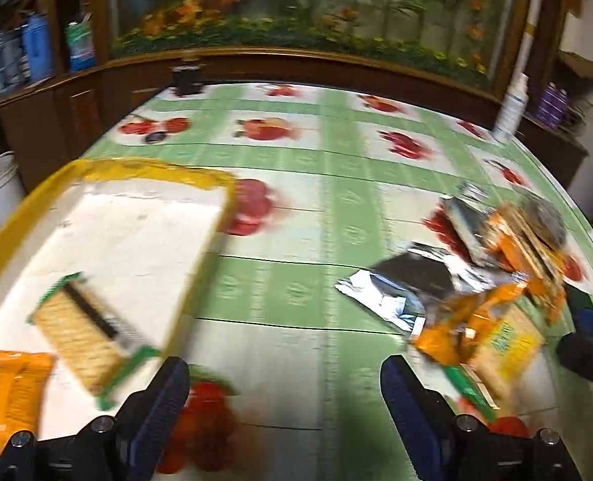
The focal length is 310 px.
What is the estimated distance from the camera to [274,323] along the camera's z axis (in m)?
0.20

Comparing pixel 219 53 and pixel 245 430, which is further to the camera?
pixel 219 53

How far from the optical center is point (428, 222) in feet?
0.99

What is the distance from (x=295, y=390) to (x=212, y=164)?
0.868 feet

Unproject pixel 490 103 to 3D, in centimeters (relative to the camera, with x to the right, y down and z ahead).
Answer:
(89.6, -66.1, 115.6)

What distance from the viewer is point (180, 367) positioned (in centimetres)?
9.9

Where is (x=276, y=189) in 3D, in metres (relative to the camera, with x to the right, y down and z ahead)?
(-0.020, -0.052, 0.316)

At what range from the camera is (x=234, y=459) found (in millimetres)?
134

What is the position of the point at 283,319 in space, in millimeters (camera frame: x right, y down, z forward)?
(-9, 53, 205)

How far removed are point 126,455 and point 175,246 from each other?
0.20m

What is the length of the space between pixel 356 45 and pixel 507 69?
2.361 feet

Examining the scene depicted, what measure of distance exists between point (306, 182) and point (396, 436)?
255 millimetres

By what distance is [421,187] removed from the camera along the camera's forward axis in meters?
0.35

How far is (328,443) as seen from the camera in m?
0.15

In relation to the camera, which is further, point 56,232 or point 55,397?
point 56,232

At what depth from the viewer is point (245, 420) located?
15.2cm

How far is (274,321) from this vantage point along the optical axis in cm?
20.3

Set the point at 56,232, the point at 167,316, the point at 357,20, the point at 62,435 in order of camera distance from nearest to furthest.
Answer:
the point at 62,435, the point at 167,316, the point at 56,232, the point at 357,20

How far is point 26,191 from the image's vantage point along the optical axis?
1290 millimetres

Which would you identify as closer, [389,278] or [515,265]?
[389,278]

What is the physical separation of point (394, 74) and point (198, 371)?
4.343 ft

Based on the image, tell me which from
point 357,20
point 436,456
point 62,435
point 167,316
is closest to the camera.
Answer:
point 436,456

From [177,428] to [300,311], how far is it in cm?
11.2
